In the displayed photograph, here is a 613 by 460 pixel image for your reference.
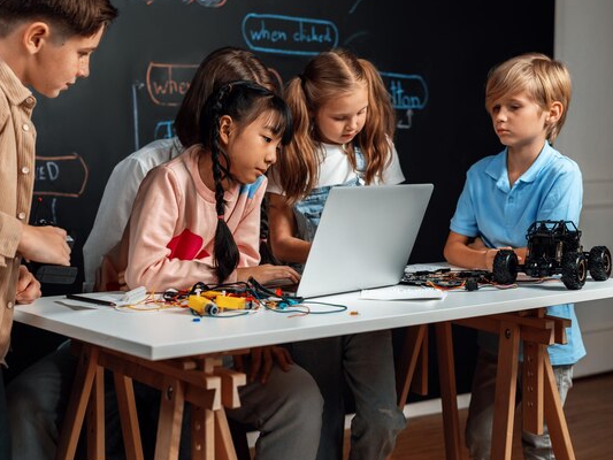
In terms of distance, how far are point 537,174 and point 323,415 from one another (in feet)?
2.86

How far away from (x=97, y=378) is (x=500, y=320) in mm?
994

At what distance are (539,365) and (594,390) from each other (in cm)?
206

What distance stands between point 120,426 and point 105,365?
0.43 m

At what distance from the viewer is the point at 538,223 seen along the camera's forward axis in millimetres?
2514

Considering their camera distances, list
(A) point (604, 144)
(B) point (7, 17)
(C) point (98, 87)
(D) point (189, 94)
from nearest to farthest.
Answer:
(B) point (7, 17)
(D) point (189, 94)
(C) point (98, 87)
(A) point (604, 144)

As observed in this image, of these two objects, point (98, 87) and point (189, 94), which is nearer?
point (189, 94)

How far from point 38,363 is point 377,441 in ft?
2.87

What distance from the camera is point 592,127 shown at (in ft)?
14.4

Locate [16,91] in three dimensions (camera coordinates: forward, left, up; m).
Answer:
(1.78, 0.55, 0.26)

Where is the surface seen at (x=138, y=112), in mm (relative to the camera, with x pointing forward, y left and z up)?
(3072, 553, 388)

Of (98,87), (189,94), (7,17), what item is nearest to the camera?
(7,17)

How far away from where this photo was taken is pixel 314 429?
2113 mm

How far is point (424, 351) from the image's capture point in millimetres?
2804

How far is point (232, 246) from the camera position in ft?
7.05

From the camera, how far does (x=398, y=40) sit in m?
3.72

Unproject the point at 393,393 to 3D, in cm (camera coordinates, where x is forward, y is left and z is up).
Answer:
(246, -23, -43)

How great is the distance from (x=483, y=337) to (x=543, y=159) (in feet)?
1.73

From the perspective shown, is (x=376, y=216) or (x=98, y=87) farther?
(x=98, y=87)

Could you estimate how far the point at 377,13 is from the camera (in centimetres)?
366

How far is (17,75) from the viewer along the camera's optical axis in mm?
1825

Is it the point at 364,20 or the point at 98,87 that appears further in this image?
the point at 364,20

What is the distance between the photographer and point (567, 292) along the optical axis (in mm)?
2163
